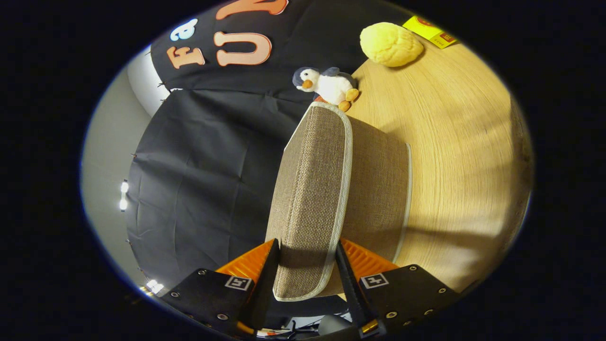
### Quick sanity check: the storage box located at (378, 190) more than 0.1 meters out from the camera?
Yes.

### Please give distance of the small toy penguin located at (326, 85) from the storage box located at (378, 190).
0.418 meters.

### Is the spot at (213, 266) nearer to the camera than the small toy penguin located at (326, 85), or the other way round?
The small toy penguin located at (326, 85).

### Give me the depth of the spot at (229, 159).
0.863 meters.

